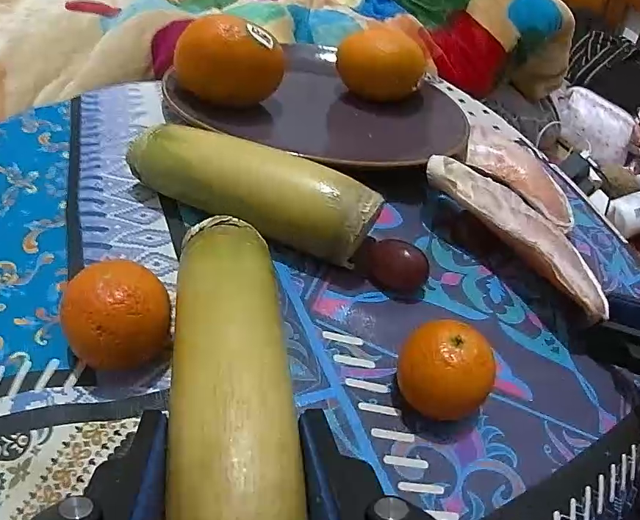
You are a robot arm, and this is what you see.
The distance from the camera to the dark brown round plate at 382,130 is 27.9 centimeters.
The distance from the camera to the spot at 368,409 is 14.2 centimeters.
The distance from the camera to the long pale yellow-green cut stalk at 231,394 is 10.3 centimeters.
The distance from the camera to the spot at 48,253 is 16.5 centimeters.
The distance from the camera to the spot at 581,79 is 92.5 centimeters.
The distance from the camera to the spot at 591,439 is 14.5 centimeters.
